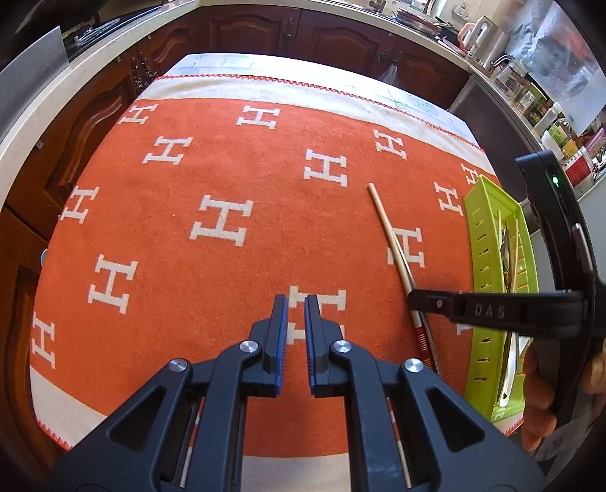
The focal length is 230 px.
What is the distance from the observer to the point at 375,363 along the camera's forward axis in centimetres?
6.8

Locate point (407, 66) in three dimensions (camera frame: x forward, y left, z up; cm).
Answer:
(67.3, -45.1, 70.0)

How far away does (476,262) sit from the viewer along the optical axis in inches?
8.59

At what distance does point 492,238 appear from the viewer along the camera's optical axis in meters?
0.195

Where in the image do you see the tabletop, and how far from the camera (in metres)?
[212,63], 0.325 metres

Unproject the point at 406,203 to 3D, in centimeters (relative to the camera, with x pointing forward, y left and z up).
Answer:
(24.0, -12.4, 3.9)

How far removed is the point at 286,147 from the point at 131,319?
22.6 cm

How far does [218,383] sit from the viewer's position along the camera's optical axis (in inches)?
2.37

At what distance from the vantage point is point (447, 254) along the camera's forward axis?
222mm

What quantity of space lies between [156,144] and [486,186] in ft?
1.419

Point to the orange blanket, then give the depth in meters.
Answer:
[226,182], 0.209 meters

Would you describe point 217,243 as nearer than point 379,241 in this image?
Yes

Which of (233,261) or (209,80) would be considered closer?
(233,261)

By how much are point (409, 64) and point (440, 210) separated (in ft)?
2.749

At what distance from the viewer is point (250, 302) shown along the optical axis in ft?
0.554

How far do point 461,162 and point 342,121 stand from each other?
225mm

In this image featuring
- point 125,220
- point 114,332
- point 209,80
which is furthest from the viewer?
point 209,80

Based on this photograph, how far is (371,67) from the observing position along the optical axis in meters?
0.707

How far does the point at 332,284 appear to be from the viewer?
7.34 inches
